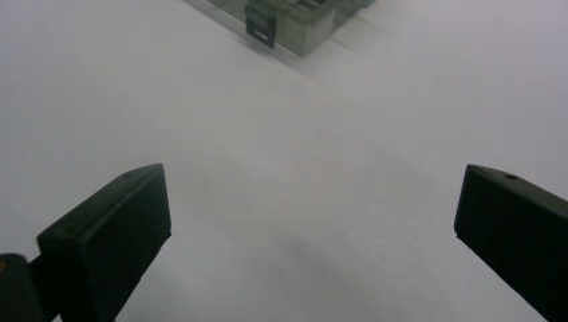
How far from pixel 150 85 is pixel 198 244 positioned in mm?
125

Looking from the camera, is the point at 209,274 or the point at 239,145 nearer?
the point at 209,274

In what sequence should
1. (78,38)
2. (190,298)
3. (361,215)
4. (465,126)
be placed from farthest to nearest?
(78,38), (465,126), (361,215), (190,298)

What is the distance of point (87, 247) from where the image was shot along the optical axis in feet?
0.185

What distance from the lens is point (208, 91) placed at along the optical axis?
0.213 meters

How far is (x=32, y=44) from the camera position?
0.746ft

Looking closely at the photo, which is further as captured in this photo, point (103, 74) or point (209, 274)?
point (103, 74)

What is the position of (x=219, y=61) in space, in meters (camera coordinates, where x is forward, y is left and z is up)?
(0.227, 0.050, 0.078)

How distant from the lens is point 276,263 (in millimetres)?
160

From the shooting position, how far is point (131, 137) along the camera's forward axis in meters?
0.193

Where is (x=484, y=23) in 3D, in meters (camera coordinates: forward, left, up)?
(0.261, -0.181, 0.124)

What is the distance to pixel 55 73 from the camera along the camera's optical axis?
0.706 feet

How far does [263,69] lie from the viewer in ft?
0.737

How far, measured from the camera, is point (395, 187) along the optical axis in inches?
7.25

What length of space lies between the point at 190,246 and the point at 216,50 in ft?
0.501

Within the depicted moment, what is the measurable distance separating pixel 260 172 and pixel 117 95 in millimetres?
120

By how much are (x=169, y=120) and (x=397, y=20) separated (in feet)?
0.693
